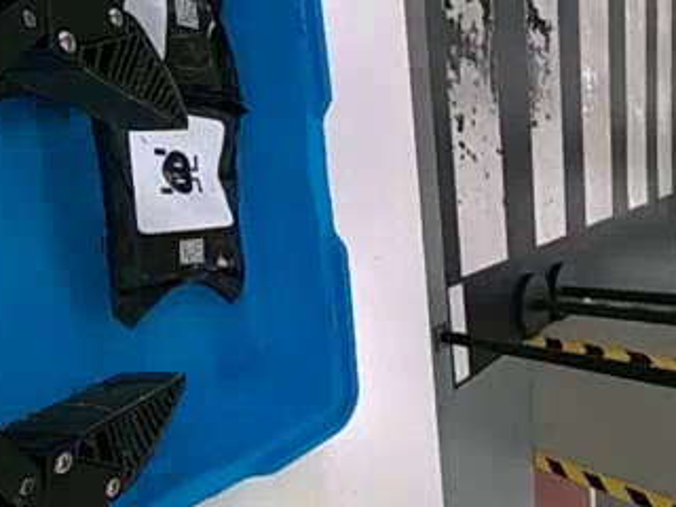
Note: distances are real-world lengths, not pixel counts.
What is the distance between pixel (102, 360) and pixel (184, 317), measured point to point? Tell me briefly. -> Close to 0.053 meters.
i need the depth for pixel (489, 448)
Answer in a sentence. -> It's 2.099 meters away.
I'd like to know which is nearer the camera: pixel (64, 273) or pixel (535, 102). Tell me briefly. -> Pixel (64, 273), by the look of it.
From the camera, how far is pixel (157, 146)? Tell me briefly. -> 0.247 meters or so.
